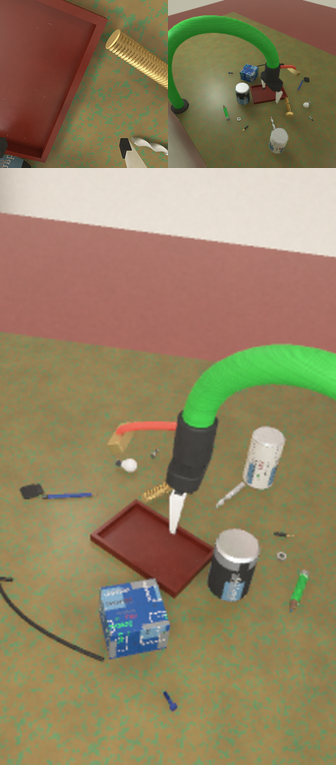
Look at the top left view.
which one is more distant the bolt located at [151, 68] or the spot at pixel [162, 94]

spot at pixel [162, 94]

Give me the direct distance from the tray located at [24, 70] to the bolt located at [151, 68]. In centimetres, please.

12.6

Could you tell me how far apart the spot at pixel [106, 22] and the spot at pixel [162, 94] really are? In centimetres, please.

11.3

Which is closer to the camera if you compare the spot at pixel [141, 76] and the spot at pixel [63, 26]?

spot at pixel [63, 26]

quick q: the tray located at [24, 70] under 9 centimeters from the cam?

No

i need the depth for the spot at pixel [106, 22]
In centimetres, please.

14.5

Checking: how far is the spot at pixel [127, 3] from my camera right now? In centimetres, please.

15.4

